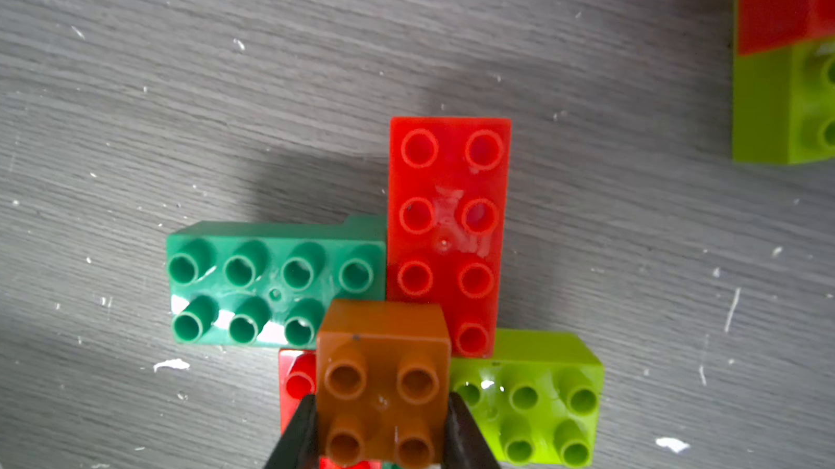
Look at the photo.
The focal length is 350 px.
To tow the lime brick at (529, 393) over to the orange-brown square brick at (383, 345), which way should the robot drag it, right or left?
Left
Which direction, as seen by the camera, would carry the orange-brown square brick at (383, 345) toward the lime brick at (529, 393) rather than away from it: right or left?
Right
